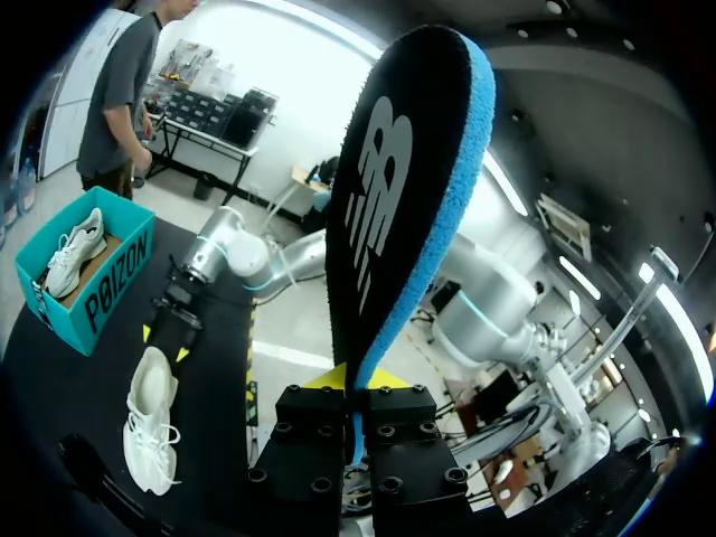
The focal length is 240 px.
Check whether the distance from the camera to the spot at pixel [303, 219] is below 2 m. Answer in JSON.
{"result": false}
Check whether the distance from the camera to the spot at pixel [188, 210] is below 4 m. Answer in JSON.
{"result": true}
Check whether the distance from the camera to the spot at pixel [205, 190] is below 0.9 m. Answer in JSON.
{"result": false}
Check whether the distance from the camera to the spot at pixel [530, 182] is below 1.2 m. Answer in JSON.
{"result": false}
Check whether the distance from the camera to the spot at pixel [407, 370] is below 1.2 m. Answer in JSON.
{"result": false}
